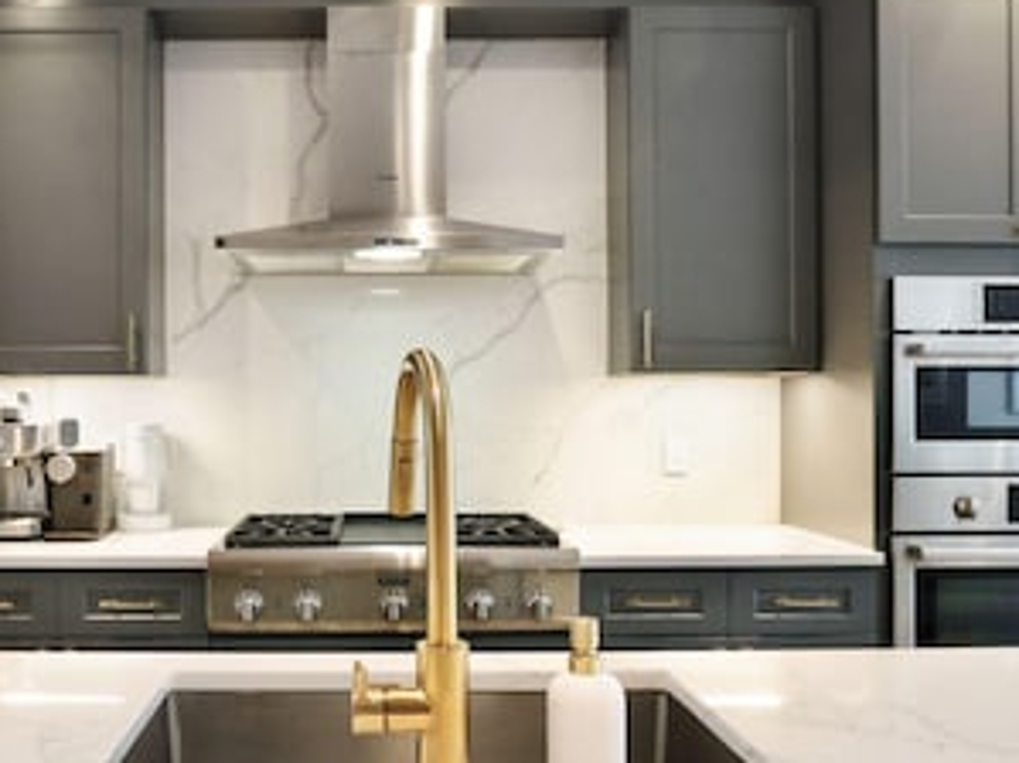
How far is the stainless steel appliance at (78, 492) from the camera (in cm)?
290.0
